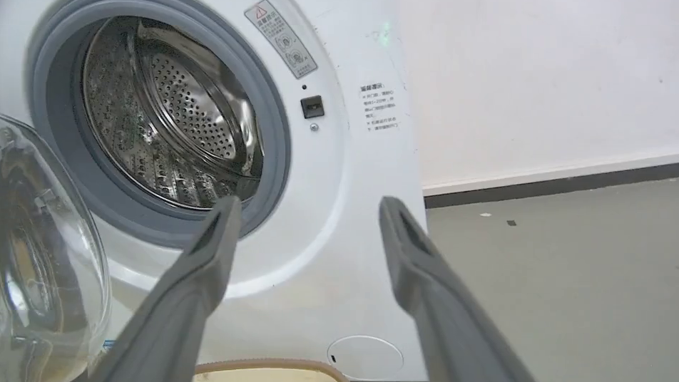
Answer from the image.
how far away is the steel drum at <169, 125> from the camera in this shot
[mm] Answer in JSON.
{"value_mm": 754}

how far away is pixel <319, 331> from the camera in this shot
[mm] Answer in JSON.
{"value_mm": 511}

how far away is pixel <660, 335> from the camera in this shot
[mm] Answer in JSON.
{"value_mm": 570}

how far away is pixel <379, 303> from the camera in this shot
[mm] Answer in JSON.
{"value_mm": 472}

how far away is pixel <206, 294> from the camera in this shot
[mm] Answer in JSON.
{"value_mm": 80}

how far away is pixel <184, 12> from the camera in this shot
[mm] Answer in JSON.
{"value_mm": 325}

